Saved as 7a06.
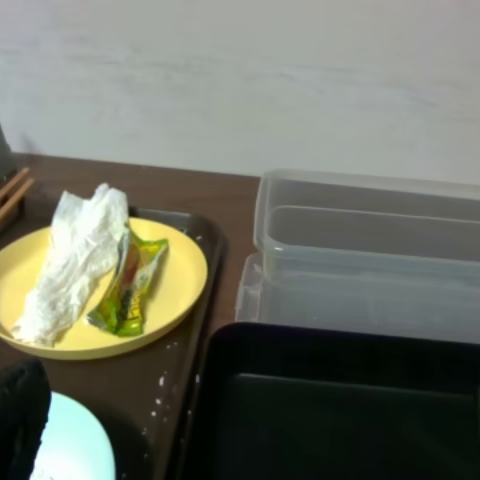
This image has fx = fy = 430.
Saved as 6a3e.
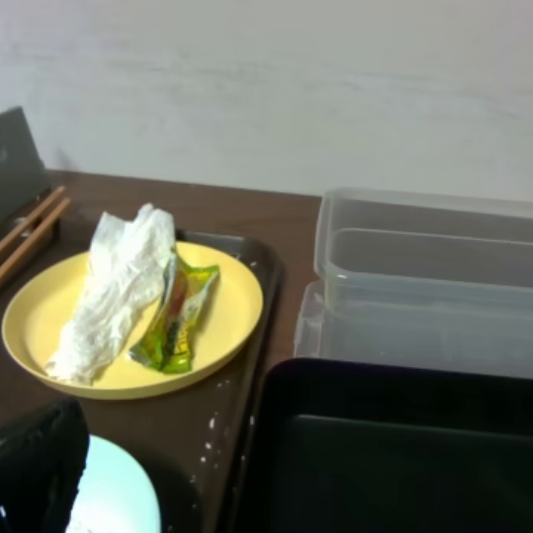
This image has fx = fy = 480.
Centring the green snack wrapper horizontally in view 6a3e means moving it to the right.
